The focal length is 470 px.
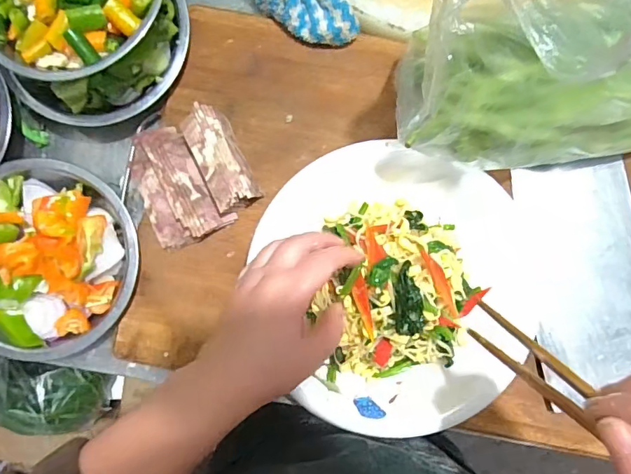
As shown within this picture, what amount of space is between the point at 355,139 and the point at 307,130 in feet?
0.146

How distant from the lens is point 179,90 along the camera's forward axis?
43.5 cm

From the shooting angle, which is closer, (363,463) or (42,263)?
(363,463)

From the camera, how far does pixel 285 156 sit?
43.2 centimetres

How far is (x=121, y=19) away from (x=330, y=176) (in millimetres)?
202

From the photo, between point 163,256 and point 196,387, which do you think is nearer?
point 196,387

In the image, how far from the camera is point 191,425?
274 millimetres

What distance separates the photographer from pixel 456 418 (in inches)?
14.81

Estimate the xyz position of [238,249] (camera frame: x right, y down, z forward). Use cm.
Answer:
(-7.1, 1.1, 43.1)

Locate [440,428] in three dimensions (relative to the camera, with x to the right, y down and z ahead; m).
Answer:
(0.099, 0.151, 0.374)

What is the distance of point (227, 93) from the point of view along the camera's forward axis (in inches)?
17.11

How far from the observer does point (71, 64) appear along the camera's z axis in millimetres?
373

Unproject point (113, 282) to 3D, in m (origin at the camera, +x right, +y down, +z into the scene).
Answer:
(-0.183, 0.042, 0.427)

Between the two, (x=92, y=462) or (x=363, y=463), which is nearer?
(x=92, y=462)

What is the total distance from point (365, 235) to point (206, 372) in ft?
0.530

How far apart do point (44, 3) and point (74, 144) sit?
0.137 metres

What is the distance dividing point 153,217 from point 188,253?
1.74 inches

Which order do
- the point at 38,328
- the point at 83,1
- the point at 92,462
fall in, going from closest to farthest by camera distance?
the point at 92,462, the point at 83,1, the point at 38,328

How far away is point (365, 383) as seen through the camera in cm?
39.6

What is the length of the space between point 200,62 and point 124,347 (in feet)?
0.887

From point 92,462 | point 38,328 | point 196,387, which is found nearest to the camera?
point 92,462

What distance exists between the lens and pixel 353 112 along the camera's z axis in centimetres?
43.3

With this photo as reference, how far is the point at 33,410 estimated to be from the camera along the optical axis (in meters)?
0.792
